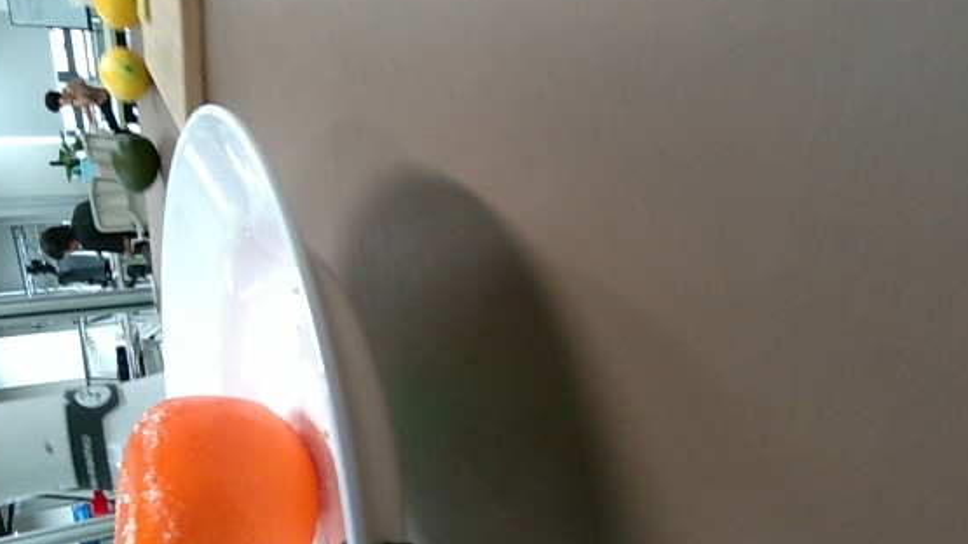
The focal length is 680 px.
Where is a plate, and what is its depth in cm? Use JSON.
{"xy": [260, 326], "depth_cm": 26.2}
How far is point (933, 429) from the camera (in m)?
0.086
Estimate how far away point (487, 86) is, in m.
0.170
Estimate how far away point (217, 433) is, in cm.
21.8
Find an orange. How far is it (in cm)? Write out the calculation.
Location: (218, 476)
Edges: (115, 512), (318, 512)
Size in the image = 318 - 115 = 203 px
Real size ≈ 6.3 cm
Distance = focal length · real size / size in the image = 680 · 6.3 / 203 = 21.1 cm
